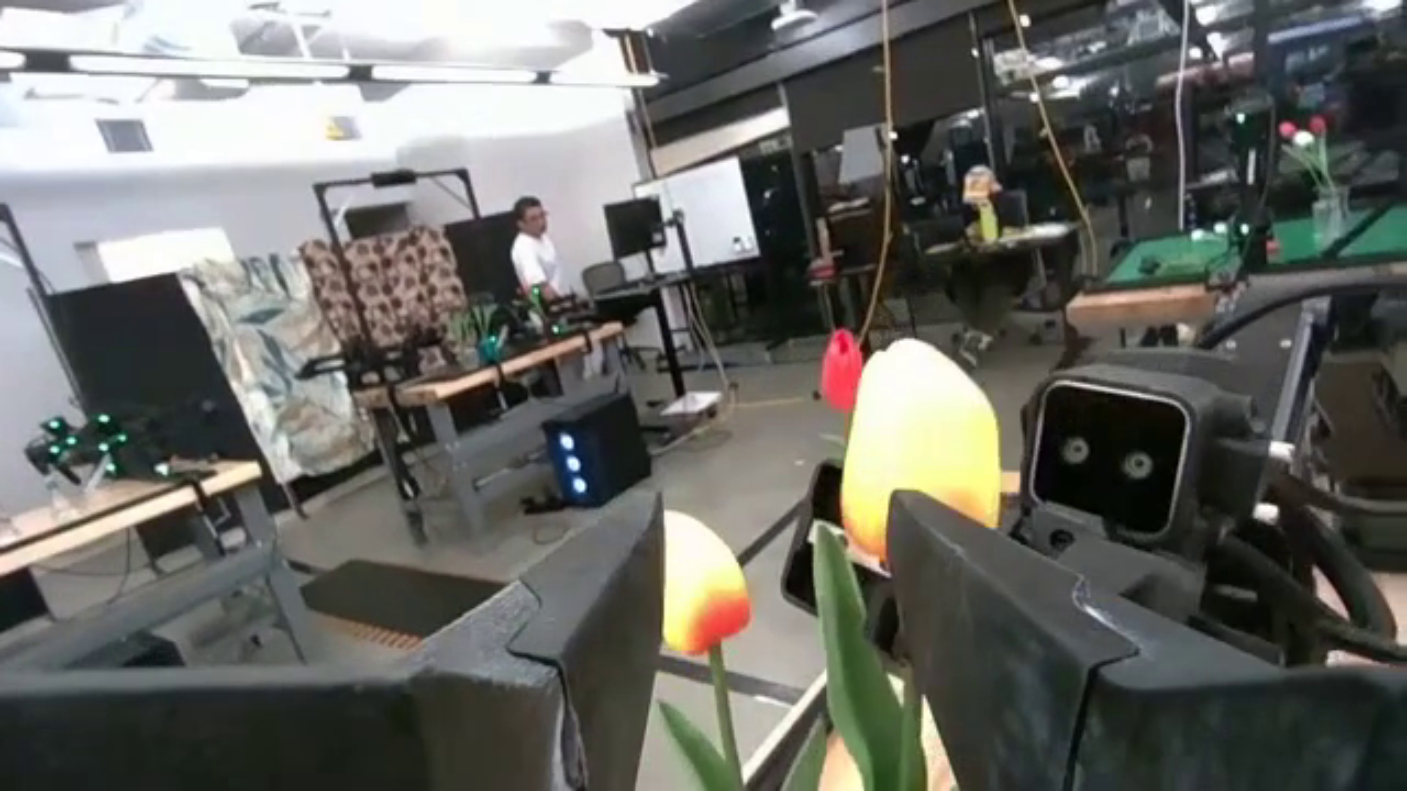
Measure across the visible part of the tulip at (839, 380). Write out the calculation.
Real size ≈ 4.9 cm
Edge pixels: (833, 407), (850, 332)
Apparent size = sqrt((850 - 833)^2 + (407 - 332)^2) = 77 px
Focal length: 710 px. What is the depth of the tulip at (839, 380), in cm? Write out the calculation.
Distance = focal length * real size / apparent size = 710 * 4.9 / 77 = 45.2 cm
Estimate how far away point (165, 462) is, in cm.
257.2
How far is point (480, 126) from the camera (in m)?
5.108
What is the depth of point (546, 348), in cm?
371.3
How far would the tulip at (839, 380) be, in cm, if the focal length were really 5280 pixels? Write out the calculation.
Distance = focal length * real size / apparent size = 5280 * 4.9 / 77 = 336.0 cm
